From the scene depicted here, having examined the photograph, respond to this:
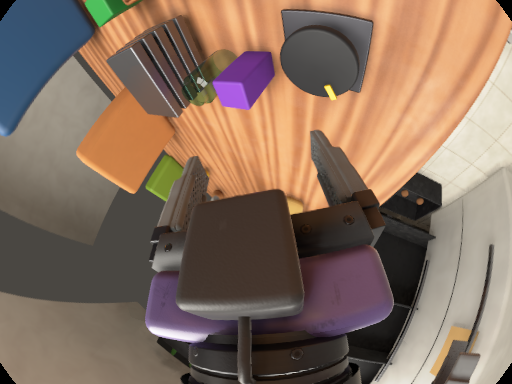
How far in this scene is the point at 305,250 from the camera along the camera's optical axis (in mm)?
62

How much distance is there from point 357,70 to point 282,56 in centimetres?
8.9

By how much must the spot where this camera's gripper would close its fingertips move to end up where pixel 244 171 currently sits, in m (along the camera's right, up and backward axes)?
(-0.046, 0.052, -0.590)

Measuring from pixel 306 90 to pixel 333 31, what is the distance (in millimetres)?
91

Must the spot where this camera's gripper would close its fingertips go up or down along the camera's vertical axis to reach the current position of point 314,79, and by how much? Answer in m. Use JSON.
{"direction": "up", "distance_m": 0.106}

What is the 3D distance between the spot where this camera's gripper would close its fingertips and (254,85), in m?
0.138

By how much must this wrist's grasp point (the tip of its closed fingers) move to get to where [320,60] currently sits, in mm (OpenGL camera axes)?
(72, 115, -6)

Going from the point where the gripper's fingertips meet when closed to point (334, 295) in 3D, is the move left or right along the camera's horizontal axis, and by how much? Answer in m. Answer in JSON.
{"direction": "right", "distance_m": 0.025}

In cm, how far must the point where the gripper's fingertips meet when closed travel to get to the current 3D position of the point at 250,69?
14.6

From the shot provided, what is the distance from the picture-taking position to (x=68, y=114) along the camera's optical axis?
190.0 cm

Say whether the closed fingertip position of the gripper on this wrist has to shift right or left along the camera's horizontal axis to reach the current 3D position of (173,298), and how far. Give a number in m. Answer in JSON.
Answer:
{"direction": "left", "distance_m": 0.031}

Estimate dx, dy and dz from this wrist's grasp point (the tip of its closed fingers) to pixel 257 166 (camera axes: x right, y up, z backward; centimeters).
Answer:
(0.6, 5.9, -49.2)

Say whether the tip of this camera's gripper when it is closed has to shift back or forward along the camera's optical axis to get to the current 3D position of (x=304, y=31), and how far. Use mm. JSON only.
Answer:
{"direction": "back", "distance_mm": 19}

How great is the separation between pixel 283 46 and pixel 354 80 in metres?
0.090

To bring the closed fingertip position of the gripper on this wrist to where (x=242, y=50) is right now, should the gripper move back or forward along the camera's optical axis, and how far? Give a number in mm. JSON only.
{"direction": "forward", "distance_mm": 92}

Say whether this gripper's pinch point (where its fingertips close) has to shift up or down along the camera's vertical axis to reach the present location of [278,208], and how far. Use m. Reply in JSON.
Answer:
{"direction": "down", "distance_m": 0.035}

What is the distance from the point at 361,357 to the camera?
1007 millimetres

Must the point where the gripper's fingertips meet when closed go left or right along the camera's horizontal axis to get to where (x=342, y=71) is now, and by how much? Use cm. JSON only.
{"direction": "right", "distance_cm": 9.7}

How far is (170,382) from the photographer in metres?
1.111

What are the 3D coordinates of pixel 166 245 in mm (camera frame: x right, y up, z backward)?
(-42, -25, -77)
